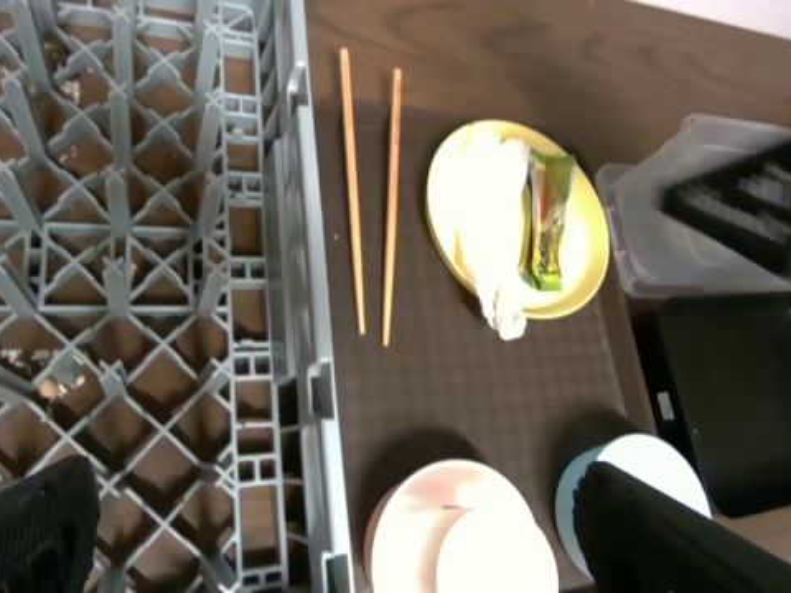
> Tell me the sideways offset of the white tissue seen at column 493, row 170 relative to the end effector. In centimetres, please. Reply in plain English.
The arm's lateral step to align the jaws with the white tissue seen at column 493, row 170 is 13.7 cm to the right.
> By how much should the gripper move forward to bring its tips level with the white tissue seen at column 493, row 170 in centimetres? Reply in plain English.
The fingertips would draw even with the white tissue seen at column 493, row 170 after a forward move of 40.6 cm.
